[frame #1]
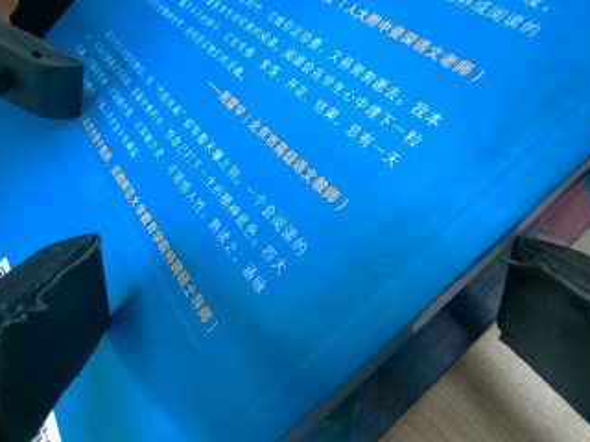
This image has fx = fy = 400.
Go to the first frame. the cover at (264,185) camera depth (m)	0.09
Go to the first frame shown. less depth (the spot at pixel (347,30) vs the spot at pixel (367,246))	spot at pixel (367,246)
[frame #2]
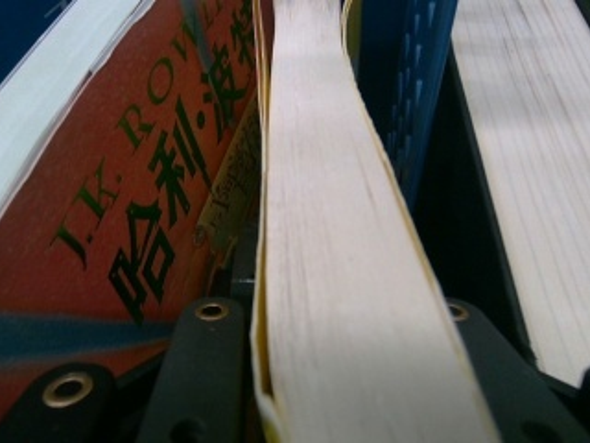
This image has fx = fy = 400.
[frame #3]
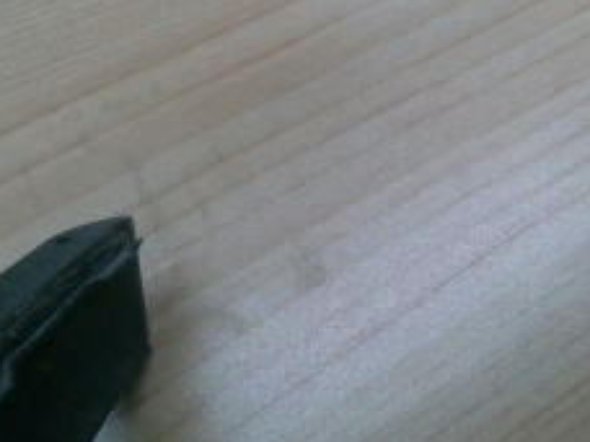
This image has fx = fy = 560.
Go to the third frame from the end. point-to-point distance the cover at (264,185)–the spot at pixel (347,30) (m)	0.04
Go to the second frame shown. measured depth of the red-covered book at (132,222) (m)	0.08
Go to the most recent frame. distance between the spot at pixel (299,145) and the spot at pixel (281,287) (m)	0.03
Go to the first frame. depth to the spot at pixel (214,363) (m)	0.07
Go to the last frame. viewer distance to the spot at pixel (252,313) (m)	0.10
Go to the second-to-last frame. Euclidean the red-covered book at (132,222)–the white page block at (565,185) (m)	0.09
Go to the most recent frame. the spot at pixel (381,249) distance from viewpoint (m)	0.10
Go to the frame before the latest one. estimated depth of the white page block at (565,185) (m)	0.09
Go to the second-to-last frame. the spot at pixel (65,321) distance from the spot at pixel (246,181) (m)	0.08
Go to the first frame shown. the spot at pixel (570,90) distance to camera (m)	0.07
